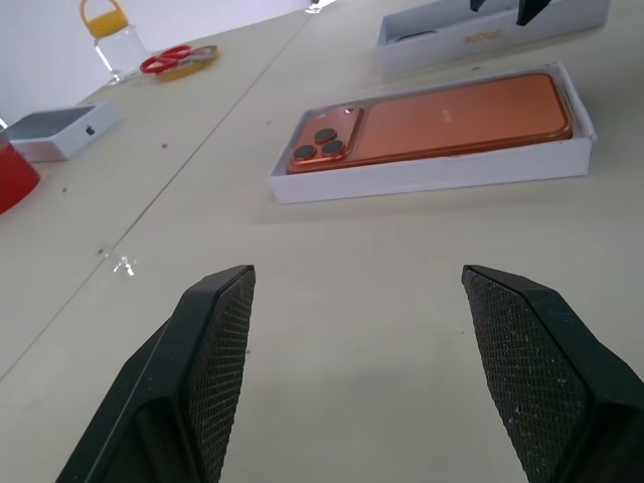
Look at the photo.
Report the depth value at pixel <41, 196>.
418 mm.

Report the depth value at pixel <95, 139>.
504 mm.

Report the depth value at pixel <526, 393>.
73 mm.

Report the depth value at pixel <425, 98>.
264 mm.

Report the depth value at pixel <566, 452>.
62 mm.

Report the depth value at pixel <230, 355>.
80 mm.

